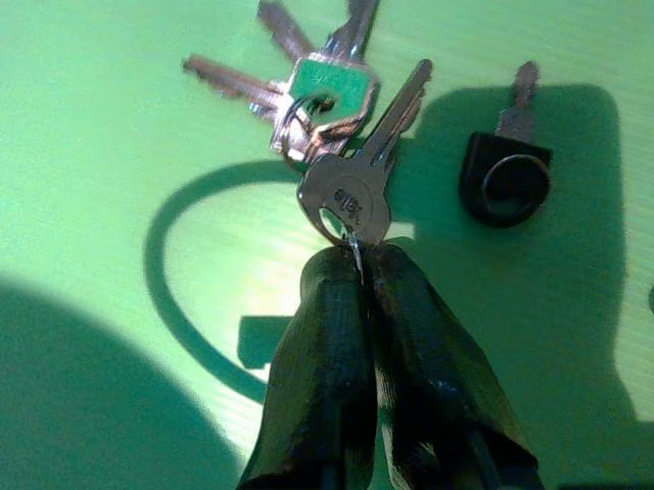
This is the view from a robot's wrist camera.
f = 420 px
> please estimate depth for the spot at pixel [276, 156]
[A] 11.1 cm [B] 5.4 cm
A
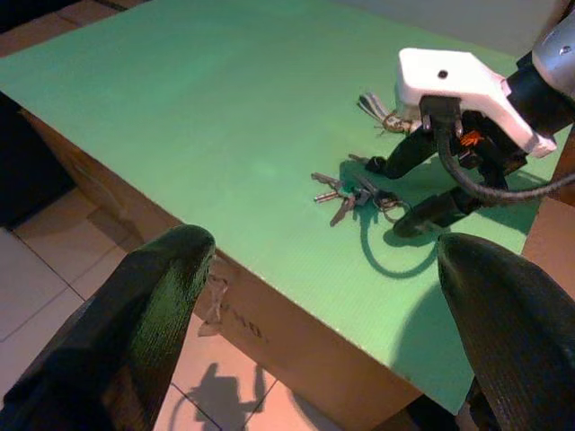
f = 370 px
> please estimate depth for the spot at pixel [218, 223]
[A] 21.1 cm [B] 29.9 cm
B
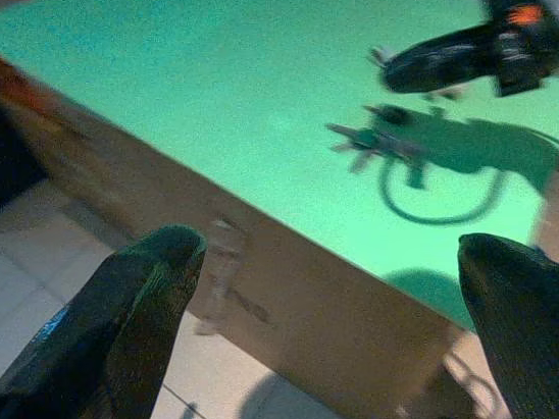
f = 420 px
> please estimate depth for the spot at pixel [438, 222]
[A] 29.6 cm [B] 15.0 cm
A
